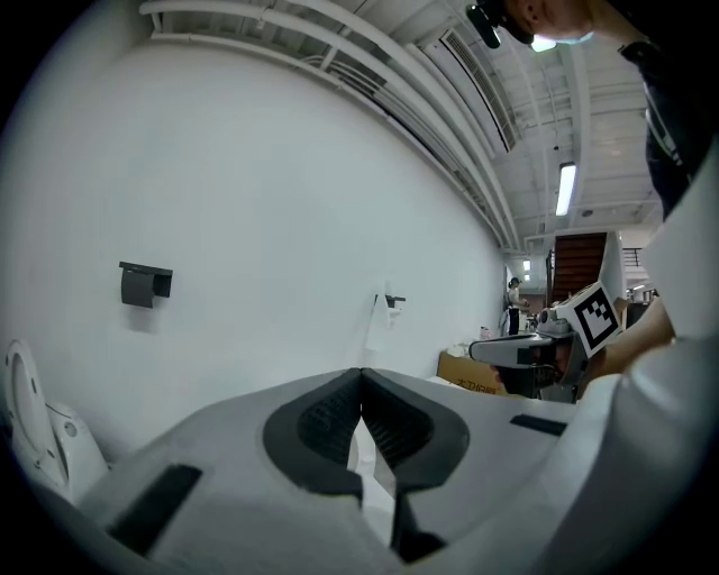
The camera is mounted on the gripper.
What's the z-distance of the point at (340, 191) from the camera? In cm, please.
It's about 86.8 centimetres away.
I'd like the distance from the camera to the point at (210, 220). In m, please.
It's roughly 0.515 metres from the lens.
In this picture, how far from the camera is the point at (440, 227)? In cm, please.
The camera is 152.9 centimetres from the point at (440, 227).
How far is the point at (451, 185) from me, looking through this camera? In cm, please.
179.4 centimetres.
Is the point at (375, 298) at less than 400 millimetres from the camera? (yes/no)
no
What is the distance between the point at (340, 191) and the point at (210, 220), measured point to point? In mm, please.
About 654 millimetres apart.
